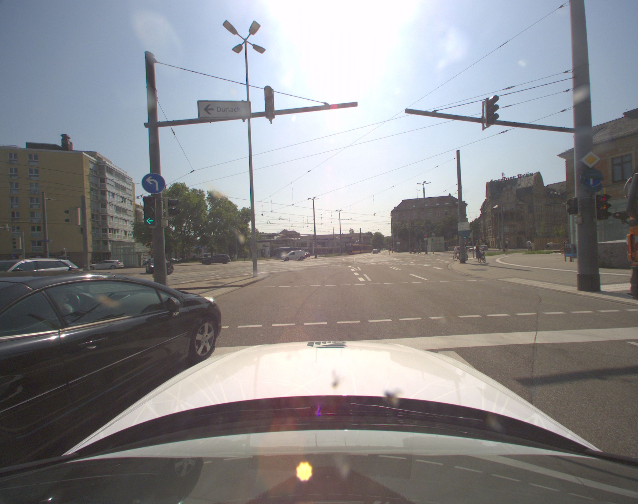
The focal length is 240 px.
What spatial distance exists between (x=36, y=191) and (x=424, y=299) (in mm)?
70484

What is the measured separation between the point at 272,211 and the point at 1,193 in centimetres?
5837

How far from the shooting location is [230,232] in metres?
66.5

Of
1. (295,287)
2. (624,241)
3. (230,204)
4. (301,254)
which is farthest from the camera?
(230,204)

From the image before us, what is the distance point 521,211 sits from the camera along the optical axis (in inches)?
3131

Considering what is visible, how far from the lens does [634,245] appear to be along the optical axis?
164 inches

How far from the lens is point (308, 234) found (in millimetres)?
56234

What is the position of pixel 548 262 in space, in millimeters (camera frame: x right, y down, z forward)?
(16267, 831, 17238)

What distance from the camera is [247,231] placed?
7319 centimetres

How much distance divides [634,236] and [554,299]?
355 centimetres

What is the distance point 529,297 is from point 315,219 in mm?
49551

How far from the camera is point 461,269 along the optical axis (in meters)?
17.2

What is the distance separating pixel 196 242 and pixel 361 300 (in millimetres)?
72817

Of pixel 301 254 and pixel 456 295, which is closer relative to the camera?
pixel 456 295

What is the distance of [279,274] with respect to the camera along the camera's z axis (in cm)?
1629

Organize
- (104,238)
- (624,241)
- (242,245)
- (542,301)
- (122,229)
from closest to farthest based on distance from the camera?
(624,241)
(542,301)
(104,238)
(122,229)
(242,245)

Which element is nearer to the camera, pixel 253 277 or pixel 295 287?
pixel 295 287

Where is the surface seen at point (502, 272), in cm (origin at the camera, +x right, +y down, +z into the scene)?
(1045, 126, 1389)

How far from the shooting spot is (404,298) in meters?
7.55

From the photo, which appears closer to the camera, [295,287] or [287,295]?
[287,295]

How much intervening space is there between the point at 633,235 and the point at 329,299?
256 inches

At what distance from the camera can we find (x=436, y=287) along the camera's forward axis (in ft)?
31.7

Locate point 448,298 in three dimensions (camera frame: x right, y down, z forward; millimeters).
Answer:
(3864, 1468, 7373)
